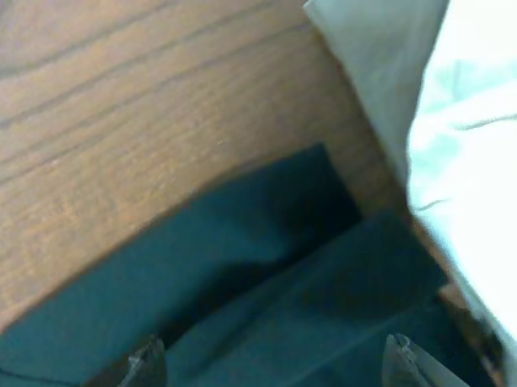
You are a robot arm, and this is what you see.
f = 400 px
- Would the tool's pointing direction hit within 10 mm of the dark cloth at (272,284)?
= no
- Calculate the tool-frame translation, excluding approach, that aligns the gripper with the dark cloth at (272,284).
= 1 mm left / 24 mm down
